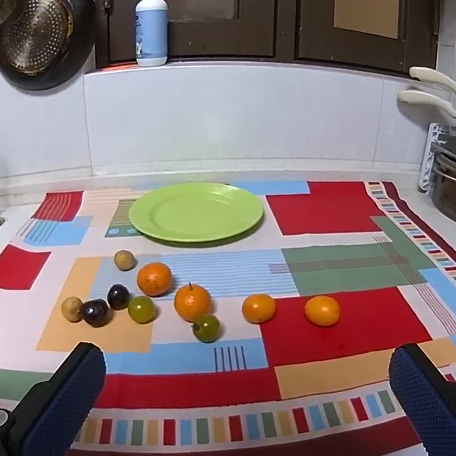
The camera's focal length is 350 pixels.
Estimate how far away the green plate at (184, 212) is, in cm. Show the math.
Physical size ≈ 21.7 cm
Edge pixels: (129, 212), (262, 212)
Apparent size = 262 - 129 = 133 px
Depth = focal length × physical size / apparent size = 350 × 21.7 / 133 = 57.1 cm
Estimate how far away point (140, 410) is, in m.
0.26
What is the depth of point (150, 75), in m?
0.56
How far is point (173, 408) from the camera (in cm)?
26.2
